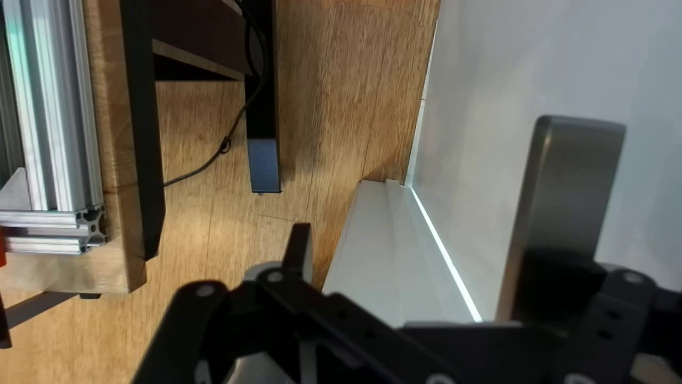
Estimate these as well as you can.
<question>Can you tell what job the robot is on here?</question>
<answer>Not clear from this frame; the gripper is just over a wood-look floor near a white wall or panel.</answer>
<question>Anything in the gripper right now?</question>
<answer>I can't see it clearly holding anything, though a grey metallic flat-faced piece stands up by the right side of the gripper.</answer>
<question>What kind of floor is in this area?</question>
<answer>It's a light brown wood-look floor.</answer>
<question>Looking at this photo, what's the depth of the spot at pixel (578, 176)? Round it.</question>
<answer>Approximately 12 cm.</answer>
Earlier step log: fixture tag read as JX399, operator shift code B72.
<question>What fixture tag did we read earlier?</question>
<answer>JX399</answer>
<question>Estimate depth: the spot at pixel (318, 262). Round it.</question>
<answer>Approximately 120 cm.</answer>
